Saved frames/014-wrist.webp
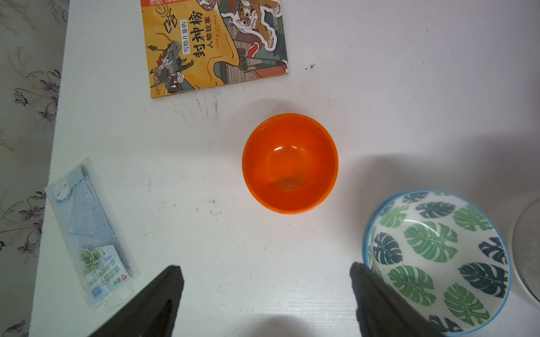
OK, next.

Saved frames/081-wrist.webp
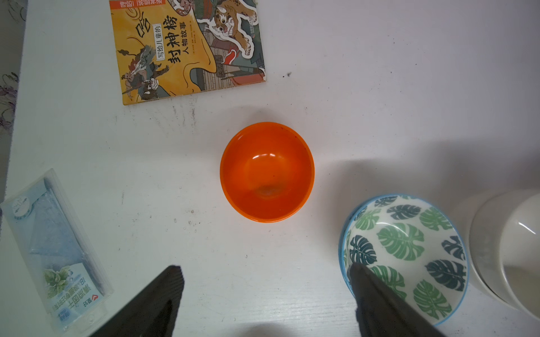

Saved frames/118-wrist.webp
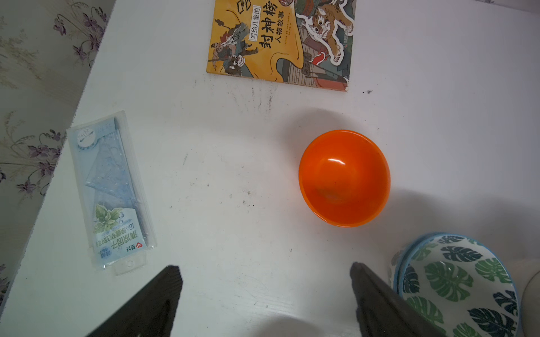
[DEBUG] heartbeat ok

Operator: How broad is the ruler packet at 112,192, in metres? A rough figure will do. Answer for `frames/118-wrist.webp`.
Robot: Roughly 0.09 m
